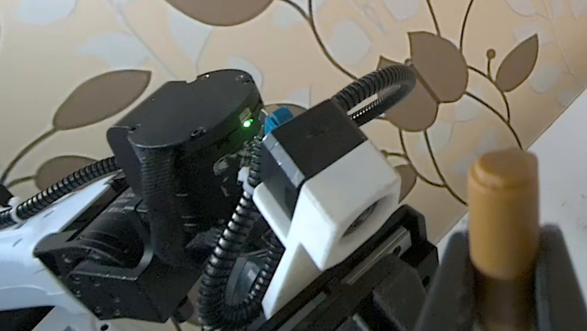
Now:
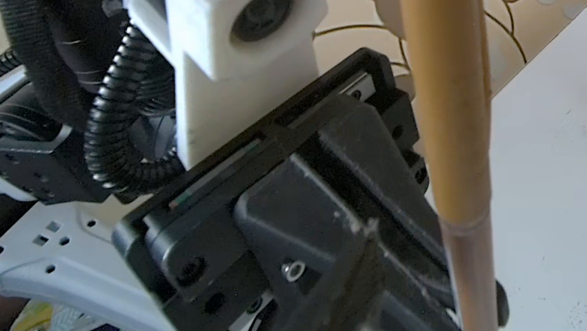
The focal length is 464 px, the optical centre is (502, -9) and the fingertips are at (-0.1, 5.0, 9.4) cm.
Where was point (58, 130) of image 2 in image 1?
[140, 257]
